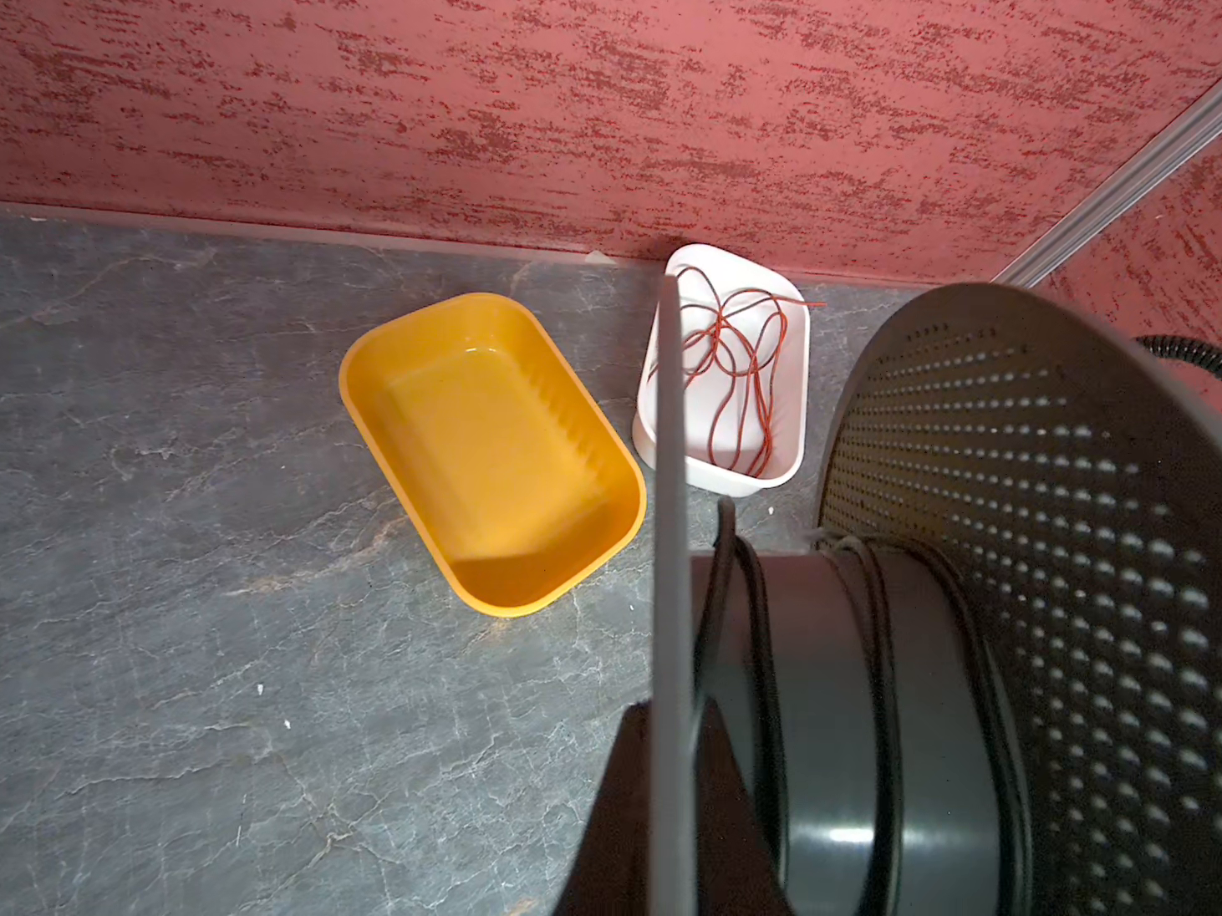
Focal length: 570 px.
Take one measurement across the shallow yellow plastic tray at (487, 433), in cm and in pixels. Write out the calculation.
Physical size ~ 17.1 cm
Edge pixels: (402, 502), (585, 389)
Size in pixels = sqrt((585 - 402)**2 + (502 - 389)**2) = 215 px
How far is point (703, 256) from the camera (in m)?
0.604
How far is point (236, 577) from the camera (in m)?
0.403
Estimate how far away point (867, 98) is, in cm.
54.0
